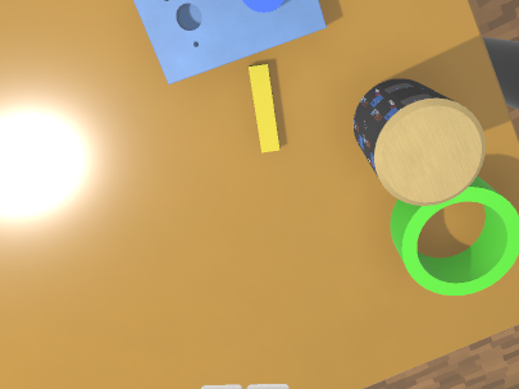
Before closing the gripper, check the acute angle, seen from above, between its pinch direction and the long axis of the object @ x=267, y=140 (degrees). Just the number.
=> 84
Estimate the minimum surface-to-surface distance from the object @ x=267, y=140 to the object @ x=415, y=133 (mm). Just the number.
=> 65
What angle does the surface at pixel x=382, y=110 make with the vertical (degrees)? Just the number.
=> 0
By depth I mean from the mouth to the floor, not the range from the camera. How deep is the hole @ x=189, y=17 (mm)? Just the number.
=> 14
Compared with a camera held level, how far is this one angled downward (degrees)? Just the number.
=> 70
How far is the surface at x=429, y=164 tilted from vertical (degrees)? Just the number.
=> 90
